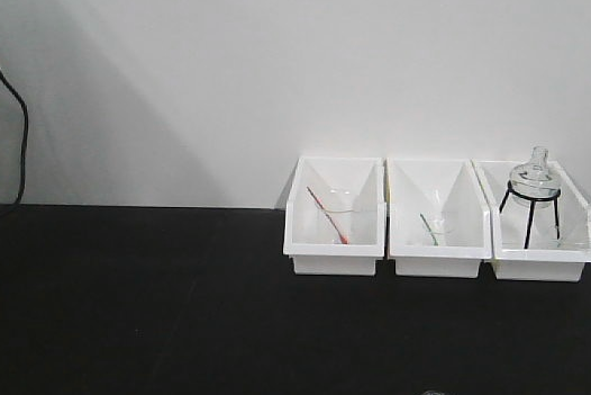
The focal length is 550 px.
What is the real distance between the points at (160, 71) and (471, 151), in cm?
57.4
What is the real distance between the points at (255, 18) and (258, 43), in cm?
4.1
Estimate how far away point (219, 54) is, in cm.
95.9
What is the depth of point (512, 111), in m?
0.982
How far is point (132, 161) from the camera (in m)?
1.048
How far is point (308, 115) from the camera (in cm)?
99.8
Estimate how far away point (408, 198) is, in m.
1.044
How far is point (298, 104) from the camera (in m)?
0.989
